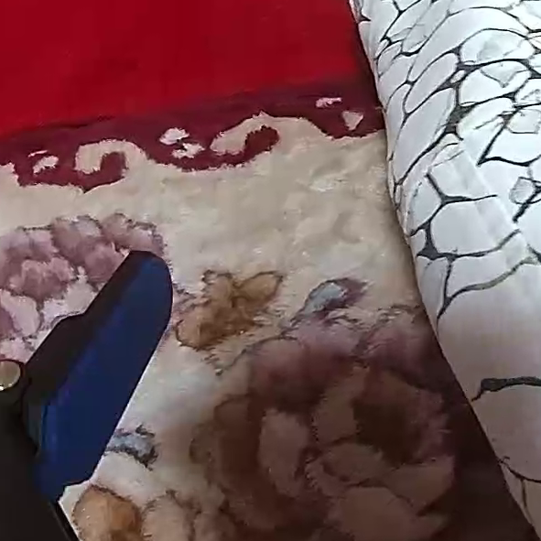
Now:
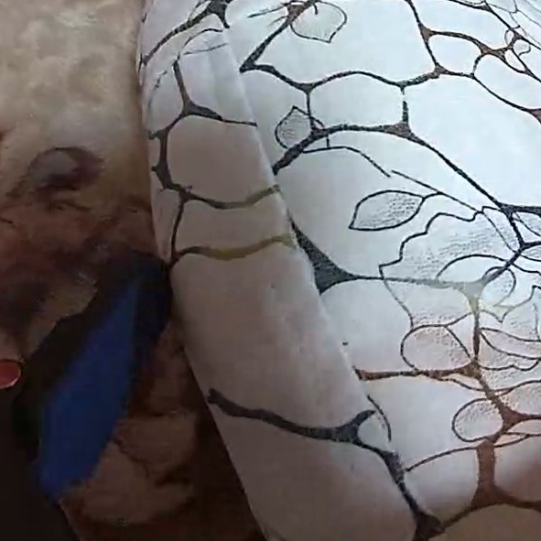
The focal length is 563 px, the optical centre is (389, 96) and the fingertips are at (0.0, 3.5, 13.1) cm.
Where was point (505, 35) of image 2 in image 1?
out of view
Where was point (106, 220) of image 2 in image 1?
[374, 325]
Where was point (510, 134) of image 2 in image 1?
out of view
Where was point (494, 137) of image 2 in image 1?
out of view
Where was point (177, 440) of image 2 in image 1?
[437, 478]
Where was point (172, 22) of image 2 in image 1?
[418, 149]
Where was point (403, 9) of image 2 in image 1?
out of view
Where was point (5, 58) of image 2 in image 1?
[274, 224]
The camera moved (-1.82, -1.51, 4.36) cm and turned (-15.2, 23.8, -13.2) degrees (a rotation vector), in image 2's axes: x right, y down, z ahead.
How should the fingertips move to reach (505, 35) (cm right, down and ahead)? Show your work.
Match in image 1: out of view, so can't triangulate
Estimated depth ~ 13.6 cm
Right of the camera = (x - centre x) * depth / focal length = (505 - 389) * 13.6 / 563 = 2.8 cm
Down from the camera = (y - centre y) * depth / focal length = (35 - 96) * 13.6 / 563 = -1.5 cm
From the fingertips = (right, down, depth) - fingertips = (2.8, -1.5, 13.6) - (0.0, 3.5, 13.1) = (2.8, -5.0, 0.5) cm
Between the fingers? no
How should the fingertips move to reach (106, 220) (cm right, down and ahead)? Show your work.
Match in image 1: (374, 325)
Lens distortion: significant, but it mostly cancels in the depth
With the camera's turn undone = (374, 325) rotated by (15.2, -23.8, 13.2) degrees = (94, 142)
Disparity in y = 142 - 220 = -78 px
Pixels from centre = 142 - 96 = 46 px
Depth = (focal length * move down - pixels from centre * move ahead) / disparity = (563 * (-1.51) - 46 * 4.36) / (-78) = (-850.13 - 200.56) / (-78) = -1050.69 / (-78) = 13.5 cm
Right of the camera ~ -7.6 cm
Down from the camera ~ 3.3 cm
From the fingertips = (right, down, depth) - fingertips = (-7.6, 3.3, 13.5) - (0.0, 3.5, 13.1) = (-7.6, -0.2, 0.4) cm
Between the fingers? no
